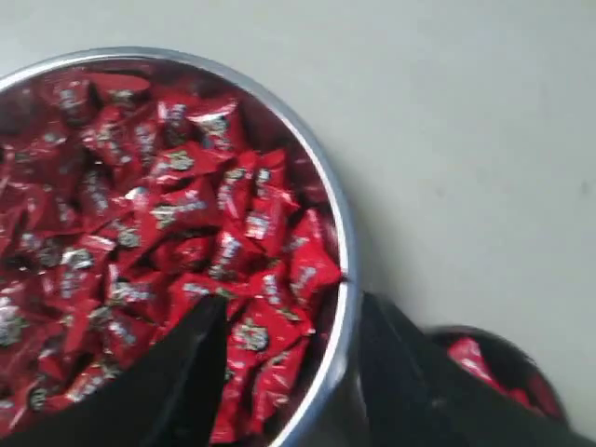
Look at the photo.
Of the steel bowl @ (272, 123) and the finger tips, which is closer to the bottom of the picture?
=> the finger tips
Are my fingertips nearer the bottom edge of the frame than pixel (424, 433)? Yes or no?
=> no
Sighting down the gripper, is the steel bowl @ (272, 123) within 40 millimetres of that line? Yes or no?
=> yes
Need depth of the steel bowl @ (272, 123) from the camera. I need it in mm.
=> around 246 millimetres
